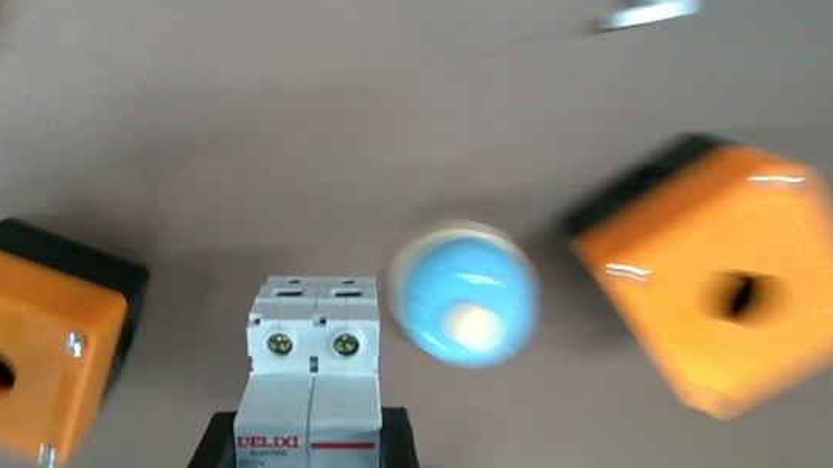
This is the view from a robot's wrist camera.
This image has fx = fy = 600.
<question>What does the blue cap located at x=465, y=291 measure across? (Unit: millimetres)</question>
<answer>74 millimetres.</answer>
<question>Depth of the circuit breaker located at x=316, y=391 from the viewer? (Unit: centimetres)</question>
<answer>15.6 centimetres.</answer>
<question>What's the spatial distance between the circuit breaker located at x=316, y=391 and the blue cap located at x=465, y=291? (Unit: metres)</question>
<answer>0.112 metres.</answer>
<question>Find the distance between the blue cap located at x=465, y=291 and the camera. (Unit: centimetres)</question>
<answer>25.0 centimetres.</answer>
